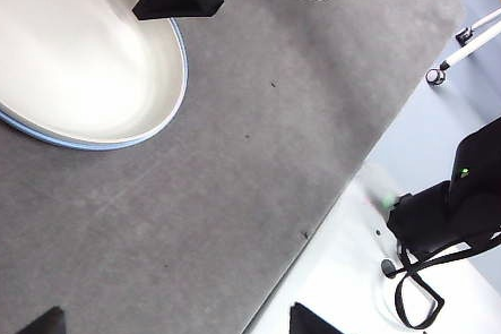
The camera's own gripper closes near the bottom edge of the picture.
How far would my fingertips travel in a straight line to get to the white plate @ (x=41, y=34)? Tell me briefly. roughly 0.34 m
